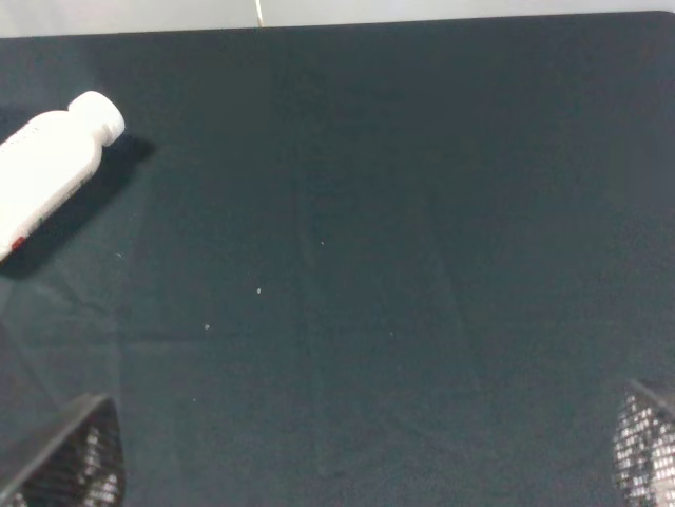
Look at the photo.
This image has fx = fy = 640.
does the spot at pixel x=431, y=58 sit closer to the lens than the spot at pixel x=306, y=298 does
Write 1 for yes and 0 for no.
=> 0
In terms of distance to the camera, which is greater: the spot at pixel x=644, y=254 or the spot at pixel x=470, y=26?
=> The spot at pixel x=470, y=26 is the farther one.
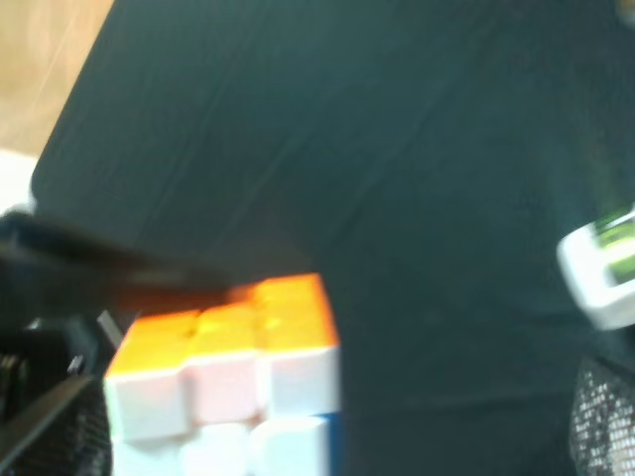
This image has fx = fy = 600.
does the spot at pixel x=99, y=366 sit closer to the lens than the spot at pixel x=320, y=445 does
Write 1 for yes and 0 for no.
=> 0
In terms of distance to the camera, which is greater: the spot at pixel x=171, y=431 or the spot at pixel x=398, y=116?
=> The spot at pixel x=398, y=116 is the farther one.
